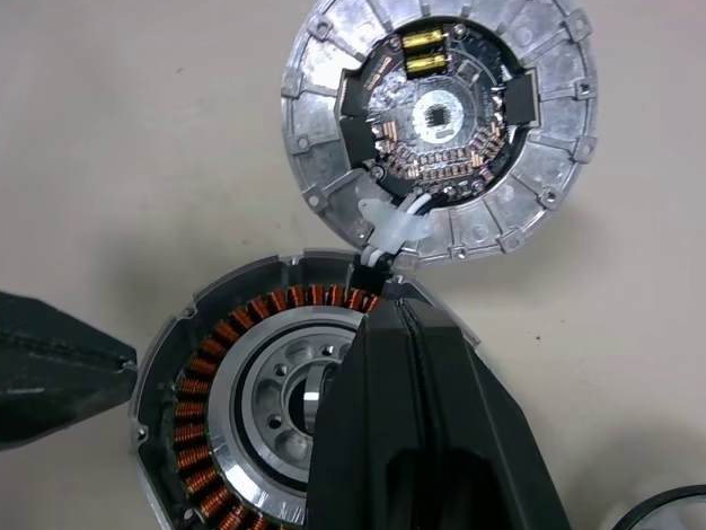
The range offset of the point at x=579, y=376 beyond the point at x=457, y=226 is 1 inch.
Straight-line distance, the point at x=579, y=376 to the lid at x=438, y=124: 4 inches.
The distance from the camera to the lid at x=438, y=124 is 5 inches.
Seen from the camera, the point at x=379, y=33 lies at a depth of 5 inches.
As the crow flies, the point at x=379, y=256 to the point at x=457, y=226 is 1 inch.
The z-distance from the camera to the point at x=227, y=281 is 5 inches.
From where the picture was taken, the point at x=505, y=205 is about 5 inches away.
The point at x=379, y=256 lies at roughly 5 inches from the camera.
